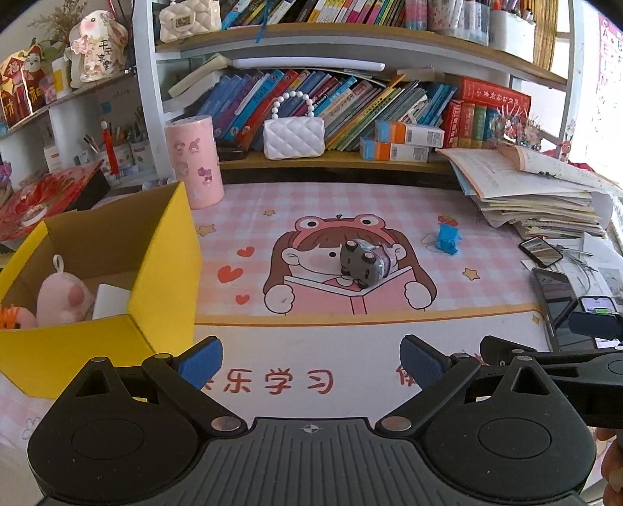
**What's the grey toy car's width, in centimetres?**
around 6.1cm

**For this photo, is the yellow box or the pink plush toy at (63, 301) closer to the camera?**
the pink plush toy

